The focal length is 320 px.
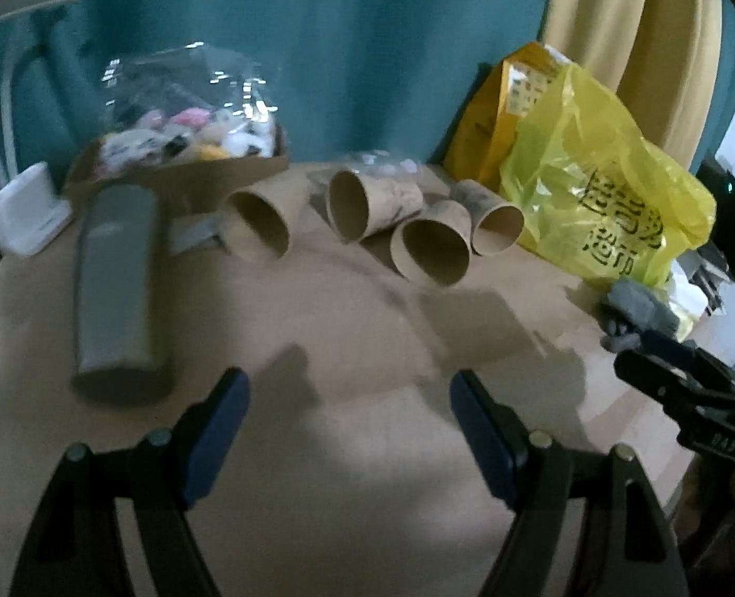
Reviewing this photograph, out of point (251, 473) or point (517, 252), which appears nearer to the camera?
point (251, 473)

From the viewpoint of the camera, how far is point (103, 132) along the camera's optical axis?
26.6 centimetres

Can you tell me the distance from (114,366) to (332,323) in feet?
0.594

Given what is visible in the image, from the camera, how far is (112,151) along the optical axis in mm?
235

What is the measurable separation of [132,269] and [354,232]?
21.4 cm

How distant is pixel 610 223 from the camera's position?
327 mm

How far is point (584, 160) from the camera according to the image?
30.7cm

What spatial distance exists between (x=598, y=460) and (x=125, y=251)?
0.948 ft

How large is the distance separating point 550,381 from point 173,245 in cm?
40.6

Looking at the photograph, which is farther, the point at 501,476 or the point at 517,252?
the point at 517,252

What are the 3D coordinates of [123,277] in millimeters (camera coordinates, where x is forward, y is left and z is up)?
(182, 174, 15)

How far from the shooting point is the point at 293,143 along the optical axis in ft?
1.390

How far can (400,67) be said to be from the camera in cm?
35.4

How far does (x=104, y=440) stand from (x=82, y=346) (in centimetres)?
8.1

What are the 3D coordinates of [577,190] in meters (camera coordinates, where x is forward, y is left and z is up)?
(0.331, -0.271, 0.136)

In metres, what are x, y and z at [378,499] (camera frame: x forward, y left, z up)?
(0.194, -0.010, -0.140)

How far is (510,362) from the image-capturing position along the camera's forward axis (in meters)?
0.279

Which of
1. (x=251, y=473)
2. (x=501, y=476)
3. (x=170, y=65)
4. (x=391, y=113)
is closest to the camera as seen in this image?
(x=501, y=476)

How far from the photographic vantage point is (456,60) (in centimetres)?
34.6

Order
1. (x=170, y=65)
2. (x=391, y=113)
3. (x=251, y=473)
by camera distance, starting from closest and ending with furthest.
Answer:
(x=251, y=473)
(x=170, y=65)
(x=391, y=113)

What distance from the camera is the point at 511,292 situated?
33.5 cm

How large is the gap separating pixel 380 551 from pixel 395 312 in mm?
203

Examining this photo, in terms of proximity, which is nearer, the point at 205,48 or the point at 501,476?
the point at 501,476
